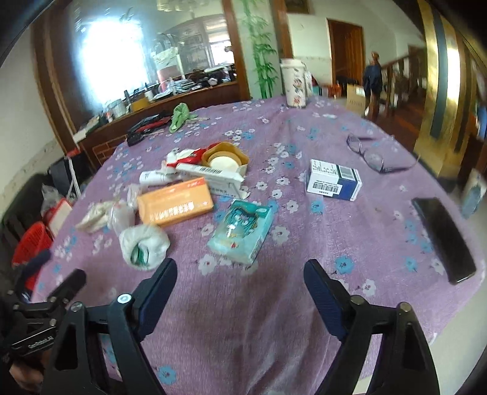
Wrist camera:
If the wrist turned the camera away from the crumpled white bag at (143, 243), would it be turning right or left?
right
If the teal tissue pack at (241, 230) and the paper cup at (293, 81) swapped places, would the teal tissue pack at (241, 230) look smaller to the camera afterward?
yes
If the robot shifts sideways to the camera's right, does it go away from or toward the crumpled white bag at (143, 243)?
away from
